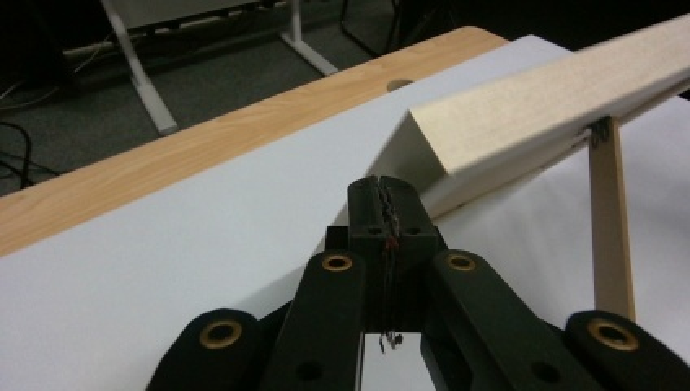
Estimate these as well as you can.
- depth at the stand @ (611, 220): 18 centimeters.
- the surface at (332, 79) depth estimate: 49 centimeters.
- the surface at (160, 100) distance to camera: 141 centimeters.
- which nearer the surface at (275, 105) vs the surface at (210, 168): The surface at (210, 168).
